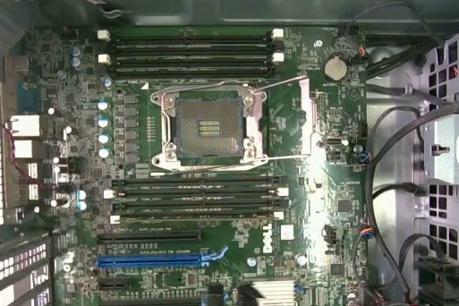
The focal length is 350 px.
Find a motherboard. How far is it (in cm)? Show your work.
Location: (208, 157)
Edge pixels: (29, 199), (361, 199)
Apparent size = 361 − 29 = 332 px
Actual size ≈ 29.1 cm
Distance from the camera = focal length × actual size / apparent size = 350 × 29.1 / 332 = 30.7 cm
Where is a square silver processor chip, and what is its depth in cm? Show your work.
Location: (209, 130)
Edge pixels: (175, 129), (242, 127)
Apparent size = √((242 − 175)² + (129 − 127)²) = 67 px
Actual size ≈ 5.9 cm
Distance from the camera = focal length × actual size / apparent size = 350 × 5.9 / 67 = 30.8 cm
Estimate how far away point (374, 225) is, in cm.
31.0
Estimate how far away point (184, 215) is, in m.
0.31
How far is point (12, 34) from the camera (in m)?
0.25
